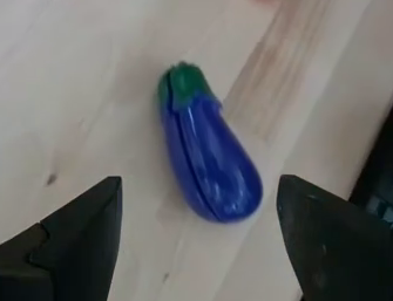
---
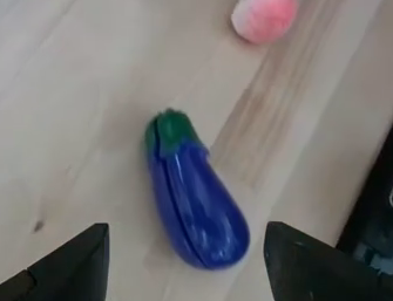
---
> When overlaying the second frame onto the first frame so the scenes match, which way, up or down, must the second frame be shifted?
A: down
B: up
B
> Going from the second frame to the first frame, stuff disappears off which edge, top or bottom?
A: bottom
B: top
B
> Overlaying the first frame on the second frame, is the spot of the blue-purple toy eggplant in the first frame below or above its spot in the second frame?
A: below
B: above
B
